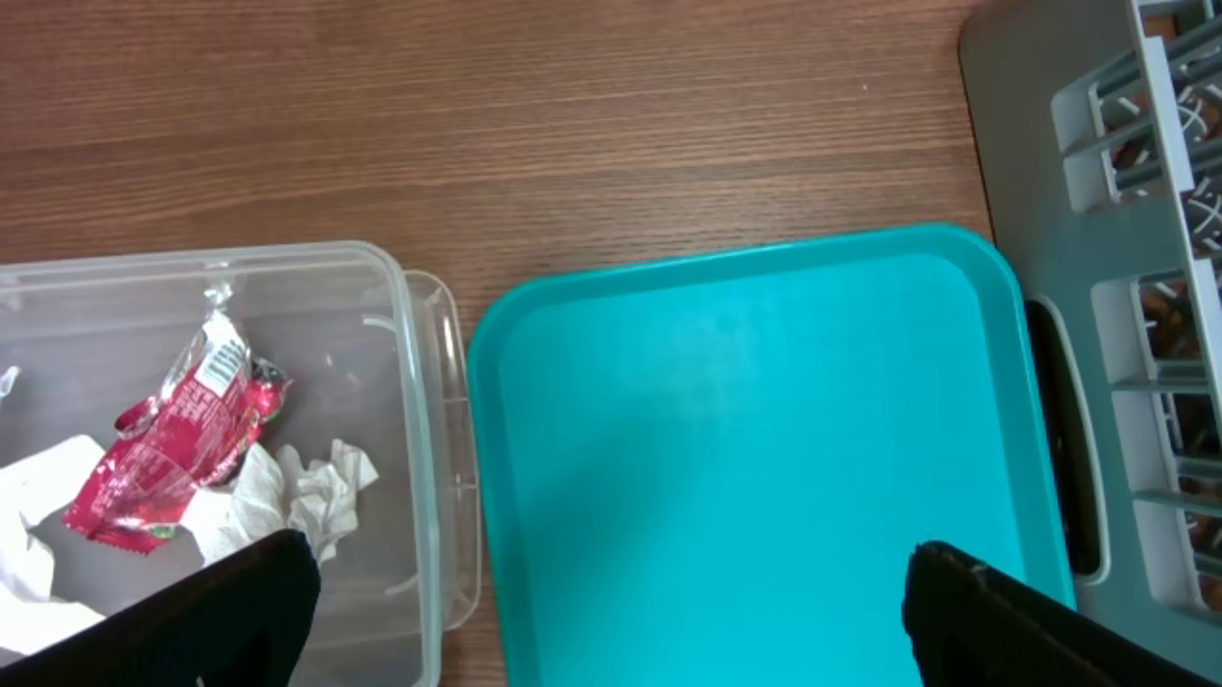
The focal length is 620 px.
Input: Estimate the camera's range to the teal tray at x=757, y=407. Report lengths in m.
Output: 0.343 m
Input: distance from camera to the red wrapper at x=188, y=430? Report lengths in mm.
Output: 298 mm
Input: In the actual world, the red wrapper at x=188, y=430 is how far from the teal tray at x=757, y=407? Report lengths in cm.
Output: 28.9 cm
